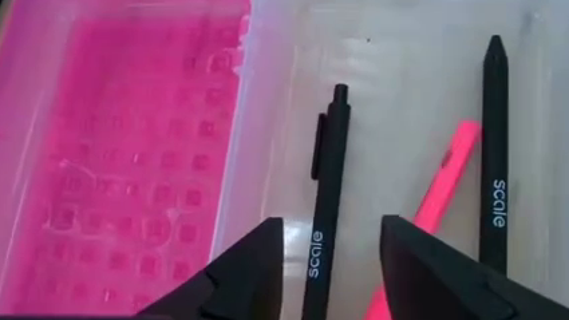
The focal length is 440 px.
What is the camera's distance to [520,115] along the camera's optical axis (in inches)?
6.93

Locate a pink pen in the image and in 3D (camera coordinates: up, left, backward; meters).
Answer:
(445, 188), at (-0.011, -0.063, -0.168)

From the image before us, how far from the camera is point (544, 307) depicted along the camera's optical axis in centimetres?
6.0

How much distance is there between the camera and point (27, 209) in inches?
8.71

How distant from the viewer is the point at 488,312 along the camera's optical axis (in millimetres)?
60

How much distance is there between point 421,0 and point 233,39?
0.09 metres

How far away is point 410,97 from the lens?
0.614 feet

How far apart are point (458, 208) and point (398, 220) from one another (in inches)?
3.29

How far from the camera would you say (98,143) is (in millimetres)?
225

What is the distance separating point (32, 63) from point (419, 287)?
0.23m

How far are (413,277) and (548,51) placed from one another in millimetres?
149

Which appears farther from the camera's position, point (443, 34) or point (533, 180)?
point (443, 34)

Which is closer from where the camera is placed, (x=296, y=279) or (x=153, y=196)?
(x=296, y=279)

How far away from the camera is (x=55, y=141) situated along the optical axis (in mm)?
230

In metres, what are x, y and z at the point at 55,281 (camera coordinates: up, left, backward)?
(-0.059, 0.111, -0.212)

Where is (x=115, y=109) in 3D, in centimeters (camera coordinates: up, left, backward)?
(2.7, 8.8, -22.8)

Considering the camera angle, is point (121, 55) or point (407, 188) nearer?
point (407, 188)

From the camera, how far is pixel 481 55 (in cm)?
18.5
